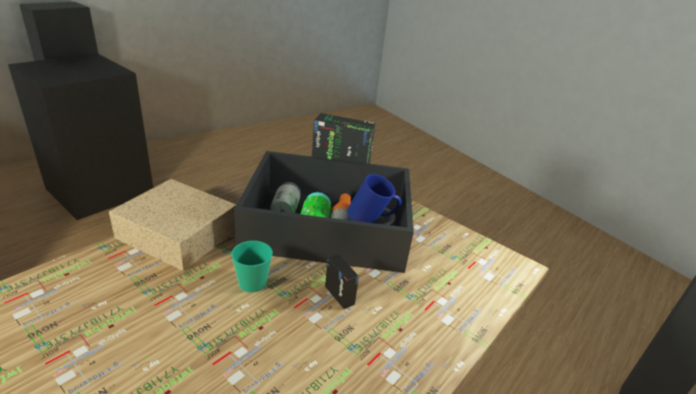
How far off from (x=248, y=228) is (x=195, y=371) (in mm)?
335

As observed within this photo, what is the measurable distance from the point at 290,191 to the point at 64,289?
54.3cm

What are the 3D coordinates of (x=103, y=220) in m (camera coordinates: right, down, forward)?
(-1.383, 0.132, 2.525)

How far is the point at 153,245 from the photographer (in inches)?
38.86

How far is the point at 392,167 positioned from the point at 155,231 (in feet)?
2.035

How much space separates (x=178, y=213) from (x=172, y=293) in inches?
7.79

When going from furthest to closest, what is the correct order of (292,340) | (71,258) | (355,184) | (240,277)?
(355,184)
(71,258)
(240,277)
(292,340)

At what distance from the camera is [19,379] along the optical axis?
28.62 inches

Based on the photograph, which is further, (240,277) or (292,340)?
(240,277)

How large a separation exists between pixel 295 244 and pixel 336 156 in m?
0.347

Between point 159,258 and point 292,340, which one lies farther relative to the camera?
point 159,258

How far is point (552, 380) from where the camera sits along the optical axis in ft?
6.213

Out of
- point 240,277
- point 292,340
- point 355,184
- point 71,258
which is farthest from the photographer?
point 355,184

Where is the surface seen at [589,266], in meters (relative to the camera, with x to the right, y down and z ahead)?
(1.408, 0.404, 2.598)

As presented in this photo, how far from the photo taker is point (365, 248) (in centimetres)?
101.4

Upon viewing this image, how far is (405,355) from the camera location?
2.762ft

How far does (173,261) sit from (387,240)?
18.64 inches

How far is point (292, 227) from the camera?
3.283 ft

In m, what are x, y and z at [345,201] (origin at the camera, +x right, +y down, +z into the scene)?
(-0.008, 0.012, 1.183)

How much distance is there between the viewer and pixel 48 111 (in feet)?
7.092

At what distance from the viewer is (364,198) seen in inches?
40.88

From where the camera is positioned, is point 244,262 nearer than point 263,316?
No

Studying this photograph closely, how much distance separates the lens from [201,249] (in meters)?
1.011
